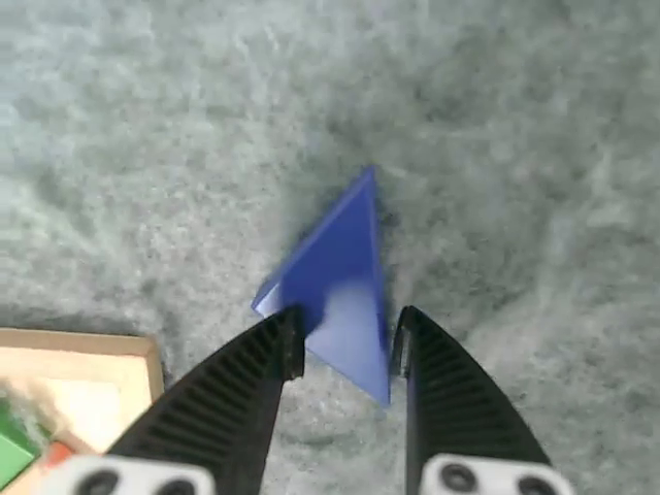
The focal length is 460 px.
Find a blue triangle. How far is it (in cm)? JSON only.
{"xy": [345, 272], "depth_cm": 11.3}
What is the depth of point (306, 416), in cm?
14.1
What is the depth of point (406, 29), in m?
0.102
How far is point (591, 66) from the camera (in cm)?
10.3
